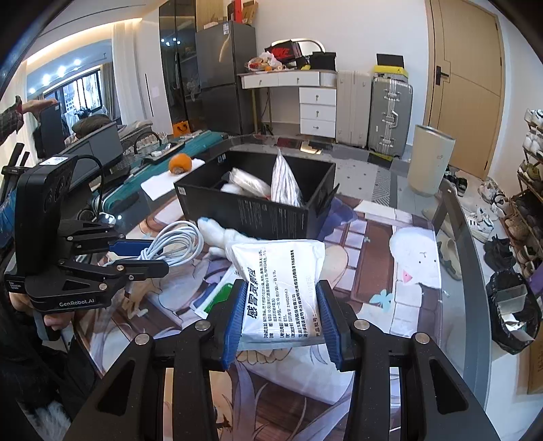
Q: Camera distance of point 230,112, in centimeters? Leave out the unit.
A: 193.4
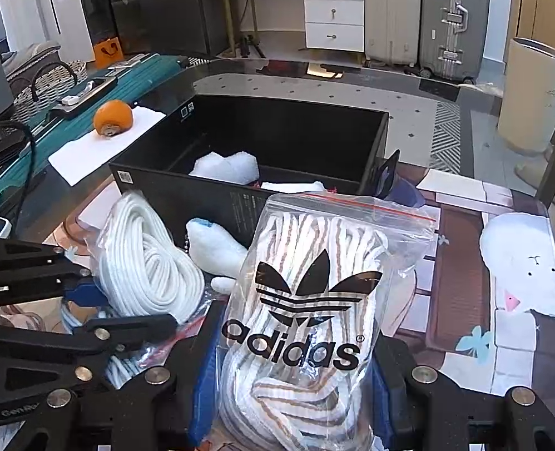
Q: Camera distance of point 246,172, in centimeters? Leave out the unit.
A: 28.2
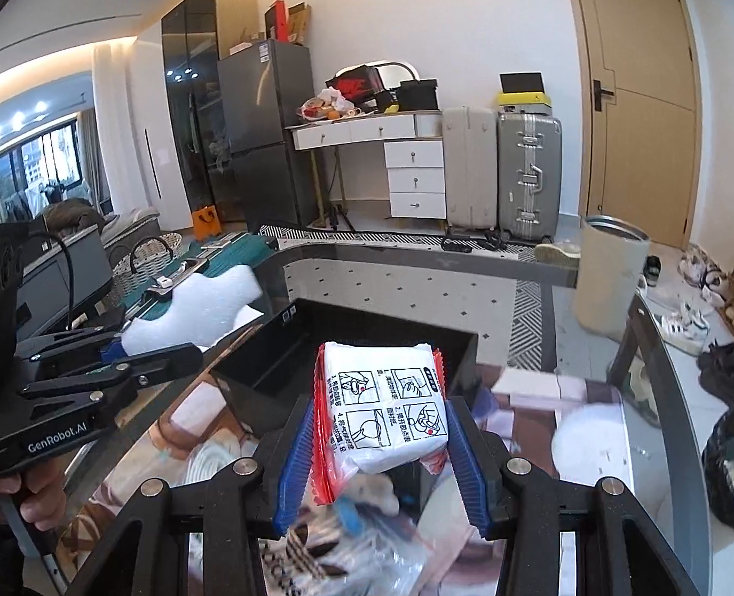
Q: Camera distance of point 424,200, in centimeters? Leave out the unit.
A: 184.6
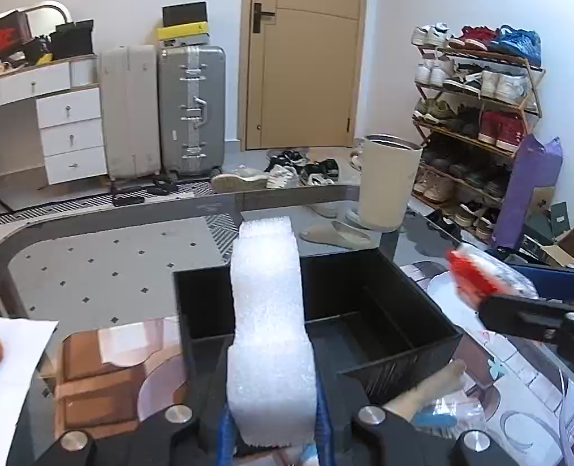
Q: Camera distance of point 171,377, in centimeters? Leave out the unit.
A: 24.3
